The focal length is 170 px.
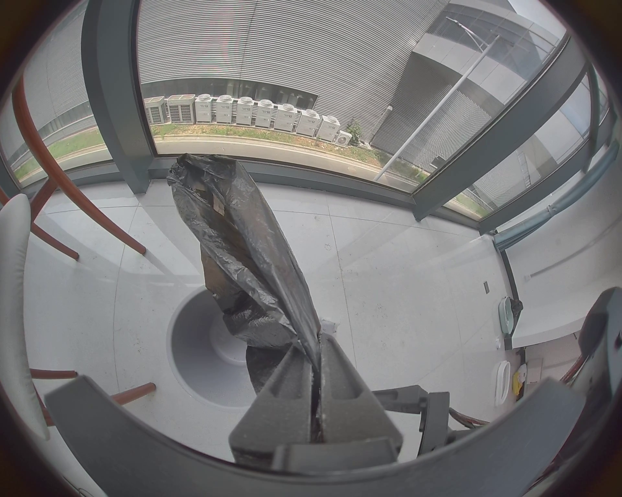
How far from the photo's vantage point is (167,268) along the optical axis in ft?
1.414

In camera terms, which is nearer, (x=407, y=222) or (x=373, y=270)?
(x=373, y=270)

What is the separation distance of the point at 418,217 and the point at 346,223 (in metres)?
0.574

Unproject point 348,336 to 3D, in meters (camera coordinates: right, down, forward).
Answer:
(0.139, 0.312, 0.543)

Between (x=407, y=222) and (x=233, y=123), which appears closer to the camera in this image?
(x=233, y=123)

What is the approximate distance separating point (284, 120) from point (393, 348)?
3.285 ft

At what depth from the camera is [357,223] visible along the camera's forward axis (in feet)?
2.512

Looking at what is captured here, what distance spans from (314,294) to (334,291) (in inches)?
3.07

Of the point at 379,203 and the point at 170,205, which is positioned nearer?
the point at 170,205

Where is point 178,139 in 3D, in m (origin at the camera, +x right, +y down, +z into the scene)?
(-0.529, -0.444, 0.500)

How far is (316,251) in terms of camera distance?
63.6cm

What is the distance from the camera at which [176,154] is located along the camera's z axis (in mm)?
515

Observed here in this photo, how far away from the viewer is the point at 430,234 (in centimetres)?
97.0

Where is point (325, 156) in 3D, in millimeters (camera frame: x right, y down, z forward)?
(74, -421, 708)

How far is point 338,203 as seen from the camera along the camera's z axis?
0.773 meters

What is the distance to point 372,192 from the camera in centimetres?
82.4

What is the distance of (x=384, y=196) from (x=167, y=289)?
1.044 meters

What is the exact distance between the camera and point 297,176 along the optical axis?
2.251ft

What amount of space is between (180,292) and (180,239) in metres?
0.177

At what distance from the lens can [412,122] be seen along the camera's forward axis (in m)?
0.532

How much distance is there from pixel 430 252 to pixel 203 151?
4.205 feet
